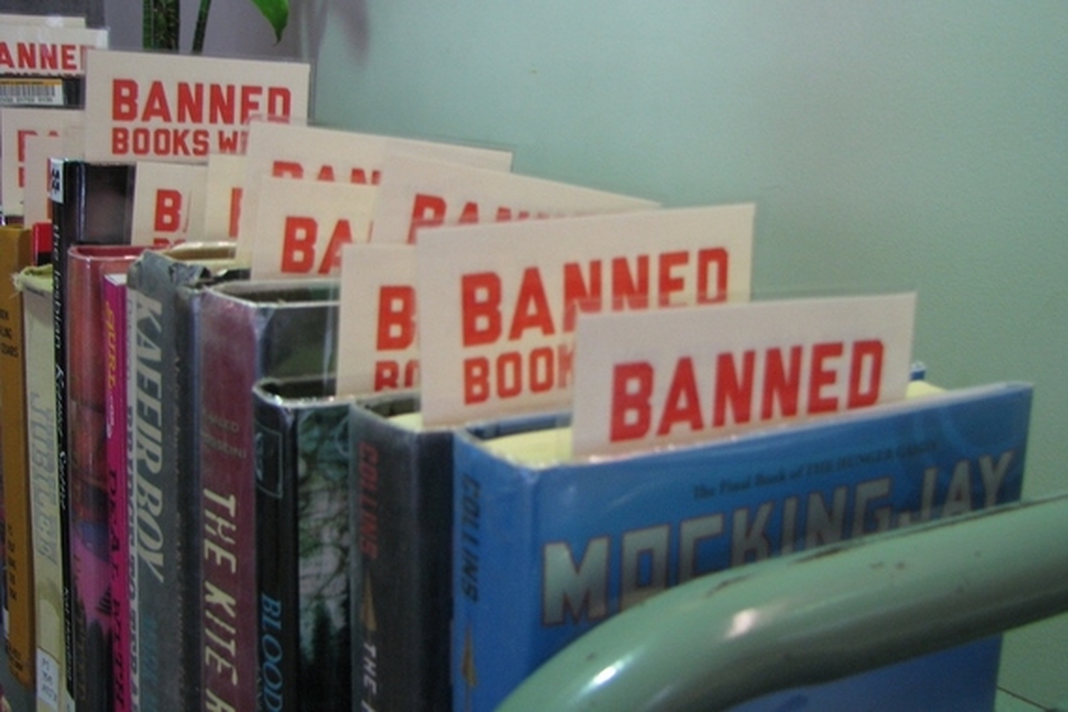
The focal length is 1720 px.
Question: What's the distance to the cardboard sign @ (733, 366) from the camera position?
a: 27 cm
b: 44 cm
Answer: b

